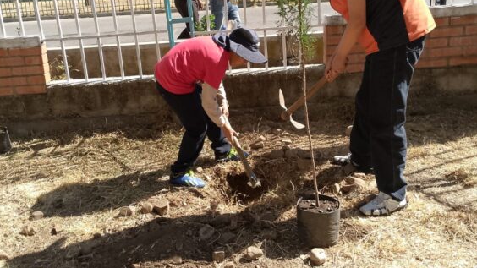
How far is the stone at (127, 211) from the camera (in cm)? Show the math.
Edge pixels: (117, 213), (136, 210)
Physical size ≈ 12.7 cm
Size in the image = √((136 − 117)² + (213 − 210)²) = 19 px
Focal length ≈ 470 px
Distance from the camera = focal length × physical size ÷ size in the image = 470 × 12.7 ÷ 19 = 314.2 cm
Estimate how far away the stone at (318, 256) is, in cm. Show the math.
Edge pixels: (308, 256), (327, 256)
Physical size ≈ 10.1 cm
Size in the image = 327 − 308 = 19 px
Distance from the camera = focal length × physical size ÷ size in the image = 470 × 10.1 ÷ 19 = 249.8 cm
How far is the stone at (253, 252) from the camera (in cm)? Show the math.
Edge pixels: (243, 253), (263, 253)
Physical size ≈ 11.4 cm
Size in the image = 263 − 243 = 20 px
Distance from the camera = focal length × physical size ÷ size in the image = 470 × 11.4 ÷ 20 = 267.9 cm
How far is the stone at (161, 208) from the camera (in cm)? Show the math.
Edge pixels: (161, 198), (161, 215)
Physical size ≈ 11.5 cm
Size in the image = 215 − 198 = 17 px
Distance from the camera = focal length × physical size ÷ size in the image = 470 × 11.5 ÷ 17 = 317.9 cm
